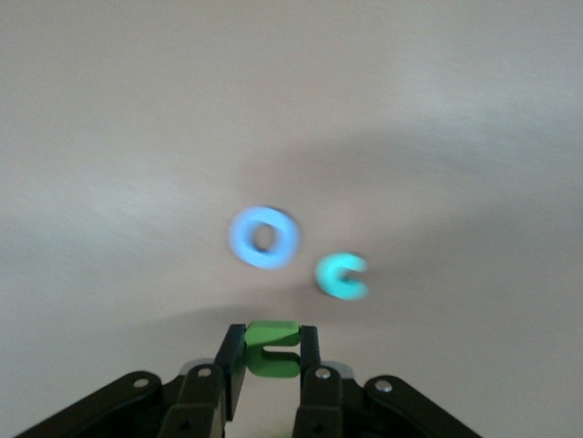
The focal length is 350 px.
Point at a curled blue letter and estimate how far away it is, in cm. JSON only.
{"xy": [253, 218], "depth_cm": 19.3}
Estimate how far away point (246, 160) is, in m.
0.195
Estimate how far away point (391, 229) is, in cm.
20.1
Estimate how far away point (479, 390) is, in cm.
21.2
